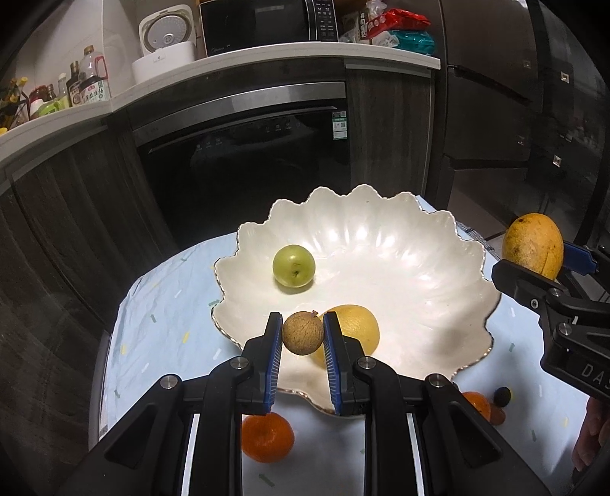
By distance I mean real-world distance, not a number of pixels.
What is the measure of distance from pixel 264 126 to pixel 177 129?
234 millimetres

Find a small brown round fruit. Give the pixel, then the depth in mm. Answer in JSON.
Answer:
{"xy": [302, 333], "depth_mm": 107}

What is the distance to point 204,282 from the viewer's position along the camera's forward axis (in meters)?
0.305

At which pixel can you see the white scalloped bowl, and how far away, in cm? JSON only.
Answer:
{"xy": [438, 275], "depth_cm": 25.0}

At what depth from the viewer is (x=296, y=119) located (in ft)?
1.800

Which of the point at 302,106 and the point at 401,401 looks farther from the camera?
the point at 302,106

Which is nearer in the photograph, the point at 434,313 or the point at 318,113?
the point at 434,313

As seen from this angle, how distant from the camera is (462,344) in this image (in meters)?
0.162

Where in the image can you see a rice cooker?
(164, 41)

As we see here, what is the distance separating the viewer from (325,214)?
32.2cm

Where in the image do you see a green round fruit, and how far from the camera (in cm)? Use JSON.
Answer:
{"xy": [293, 264], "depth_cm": 25.0}

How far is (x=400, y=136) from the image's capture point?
2.119ft

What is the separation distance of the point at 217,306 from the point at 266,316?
0.063 metres

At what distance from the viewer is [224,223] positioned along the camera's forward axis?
70.1cm

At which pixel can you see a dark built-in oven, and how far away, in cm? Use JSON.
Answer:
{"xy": [244, 152], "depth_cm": 57.5}

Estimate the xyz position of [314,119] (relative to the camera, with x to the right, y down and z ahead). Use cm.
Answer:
(3.3, -38.2, 55.9)

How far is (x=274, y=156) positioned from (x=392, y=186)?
0.435 meters

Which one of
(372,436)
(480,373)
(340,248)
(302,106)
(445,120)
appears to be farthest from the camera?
(445,120)

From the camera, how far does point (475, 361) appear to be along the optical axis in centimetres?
12.7

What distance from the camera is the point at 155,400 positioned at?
0.050 meters

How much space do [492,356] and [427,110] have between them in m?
0.771

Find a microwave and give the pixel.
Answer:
(263,23)

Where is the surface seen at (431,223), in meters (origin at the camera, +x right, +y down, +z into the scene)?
(0.167, -0.046, 0.267)
